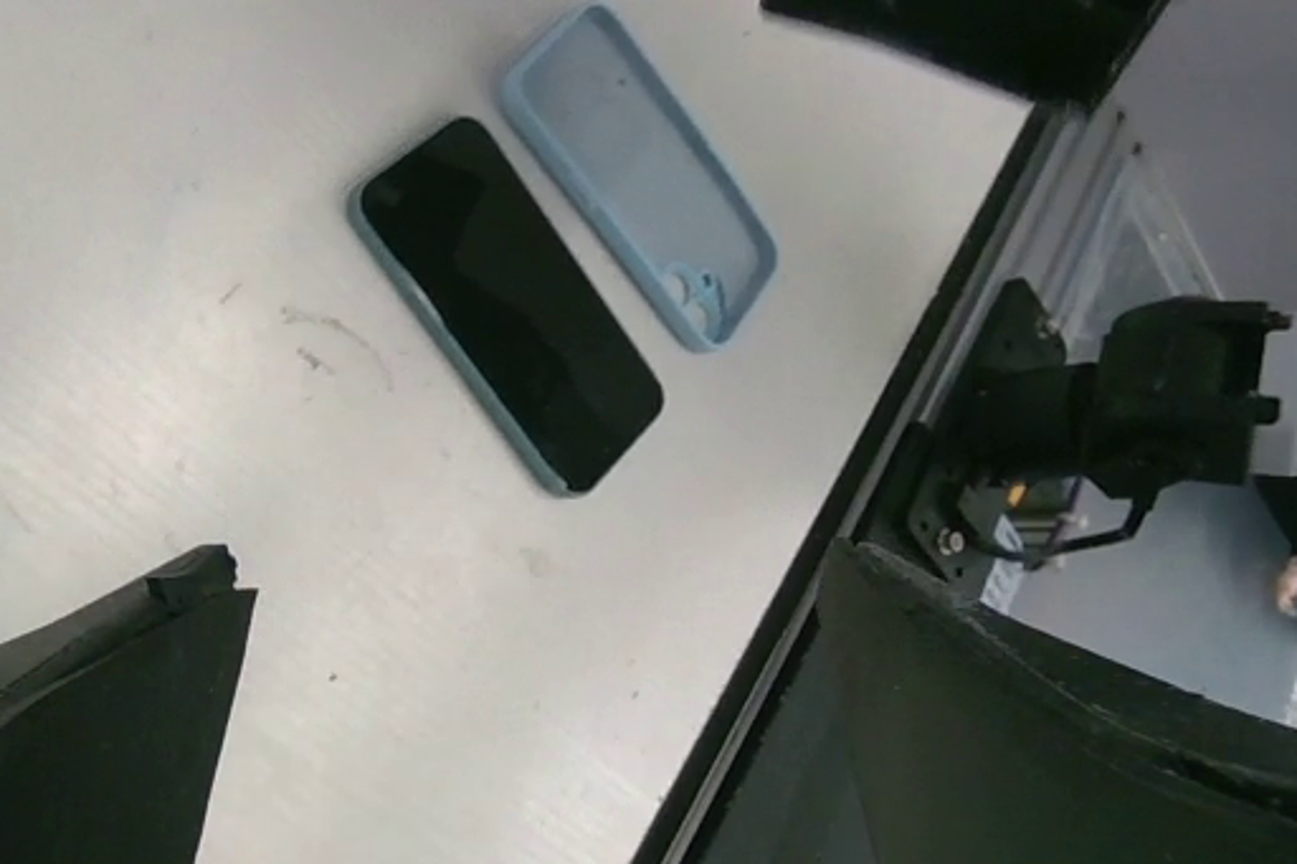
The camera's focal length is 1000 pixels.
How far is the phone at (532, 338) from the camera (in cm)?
40.1
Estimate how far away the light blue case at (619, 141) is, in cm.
45.8
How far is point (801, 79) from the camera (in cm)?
52.0
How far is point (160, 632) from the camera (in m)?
0.114
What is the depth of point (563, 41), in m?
0.423
